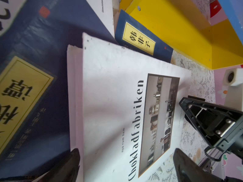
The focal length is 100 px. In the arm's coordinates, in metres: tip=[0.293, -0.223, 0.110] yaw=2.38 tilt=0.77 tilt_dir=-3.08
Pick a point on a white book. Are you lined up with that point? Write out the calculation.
White book: at (111, 97)
Going straight down, the gripper lands at: (114, 145)
Error right in the picture ~ -0.009 m
Error up in the picture ~ 0.050 m
Picture right, in the arm's axes = (cos(yaw), sin(yaw)) = (cos(2.38), sin(2.38)) = (-0.724, 0.690)
Picture up, in the arm's axes = (-sin(yaw), cos(yaw)) = (-0.690, -0.724)
Move = error right * picture right + error up * picture up = -0.009 * (-0.724, 0.690) + 0.050 * (-0.690, -0.724) = (-0.028, -0.042) m
Target = tip + move = (0.293, -0.223) + (-0.028, -0.042) = (0.265, -0.265) m
Distance to move = sqrt((-0.028)**2 + (-0.042)**2) = 0.050 m
Lined up (within 0.02 m)? 0.050 >= 0.02, so no
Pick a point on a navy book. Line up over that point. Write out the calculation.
Navy book: at (140, 41)
Going straight down, the gripper lands at: (114, 145)
Error right in the picture ~ 0.084 m
Error up in the picture ~ 0.166 m
Picture right, in the arm's axes = (cos(yaw), sin(yaw)) = (cos(2.38), sin(2.38)) = (-0.724, 0.690)
Picture up, in the arm's axes = (-sin(yaw), cos(yaw)) = (-0.690, -0.724)
Move = error right * picture right + error up * picture up = 0.084 * (-0.724, 0.690) + 0.166 * (-0.690, -0.724) = (-0.175, -0.062) m
Target = tip + move = (0.293, -0.223) + (-0.175, -0.062) = (0.118, -0.285) m
Distance to move = sqrt((-0.175)**2 + (-0.062)**2) = 0.186 m
Lined up before the move (within 0.02 m)? 0.186 >= 0.02, so no
